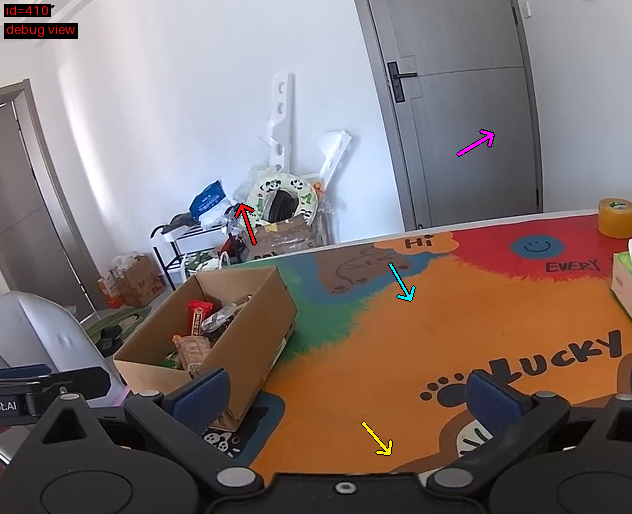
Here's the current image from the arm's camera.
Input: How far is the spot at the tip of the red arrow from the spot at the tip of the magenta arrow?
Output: 56.2 inches.
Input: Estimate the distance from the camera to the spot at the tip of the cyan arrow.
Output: 20.1 inches.
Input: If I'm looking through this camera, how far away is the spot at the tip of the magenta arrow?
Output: 70.4 inches.
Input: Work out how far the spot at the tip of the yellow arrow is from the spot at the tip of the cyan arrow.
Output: 9.9 inches.
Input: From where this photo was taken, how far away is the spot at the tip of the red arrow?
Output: 78.0 inches.
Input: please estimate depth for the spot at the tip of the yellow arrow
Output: 11.8 inches.
